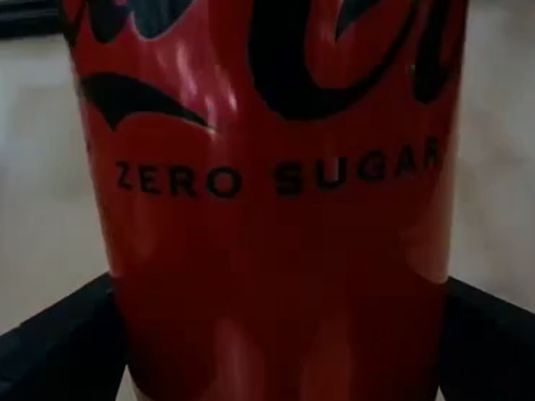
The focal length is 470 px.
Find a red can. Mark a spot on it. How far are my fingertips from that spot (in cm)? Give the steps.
Where the fingertips would meet: at (277, 294), depth ≈ 11.0 cm
Red can: at (267, 58), depth ≈ 5.5 cm
Forward = object depth - fingertip depth = 5.5 - 11.0 = -5.5 cm
Right of the fingertips ≈ -0.6 cm
Down from the fingertips ≈ -3.7 cm
Distance = sqrt(forward^2 + right^2 + down^2) = sqrt((-5.5)^2 + (-0.6)^2 + (-3.7)^2) = 6.7 cm
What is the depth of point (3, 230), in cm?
25.0
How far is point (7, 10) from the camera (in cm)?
48.6
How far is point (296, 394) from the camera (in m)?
0.070
